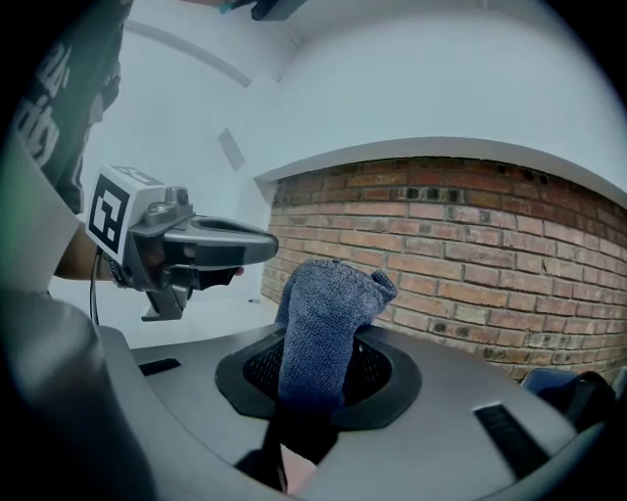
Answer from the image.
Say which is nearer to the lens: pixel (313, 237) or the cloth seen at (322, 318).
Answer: The cloth seen at (322, 318).
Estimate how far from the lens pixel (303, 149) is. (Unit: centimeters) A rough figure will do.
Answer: Approx. 54 cm.
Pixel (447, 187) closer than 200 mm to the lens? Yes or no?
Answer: No.
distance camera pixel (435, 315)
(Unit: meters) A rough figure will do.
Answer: Approx. 0.36 m.
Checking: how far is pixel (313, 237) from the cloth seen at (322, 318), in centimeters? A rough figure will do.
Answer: Approx. 60 cm.
